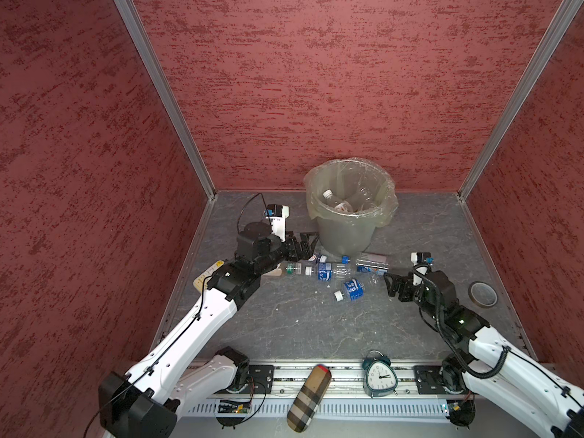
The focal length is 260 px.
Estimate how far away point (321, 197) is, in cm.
99.5
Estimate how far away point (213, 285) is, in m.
0.516
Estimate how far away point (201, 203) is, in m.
1.215
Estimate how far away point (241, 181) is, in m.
1.238
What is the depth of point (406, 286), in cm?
72.6
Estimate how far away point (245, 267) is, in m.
0.564
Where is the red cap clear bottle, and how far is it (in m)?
(362, 198), 0.965 m
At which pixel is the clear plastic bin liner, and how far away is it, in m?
(349, 186), 1.014 m
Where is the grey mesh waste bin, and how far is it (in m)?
(348, 199), 1.030 m
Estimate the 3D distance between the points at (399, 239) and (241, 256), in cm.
70.9
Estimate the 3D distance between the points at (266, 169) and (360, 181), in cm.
44.0
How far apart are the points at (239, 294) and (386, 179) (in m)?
0.593
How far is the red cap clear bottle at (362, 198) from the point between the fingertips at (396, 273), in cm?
29.3
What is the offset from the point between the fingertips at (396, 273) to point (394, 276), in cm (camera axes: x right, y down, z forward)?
-3.2, -1.3, -9.6
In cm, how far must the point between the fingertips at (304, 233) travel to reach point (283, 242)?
10.8
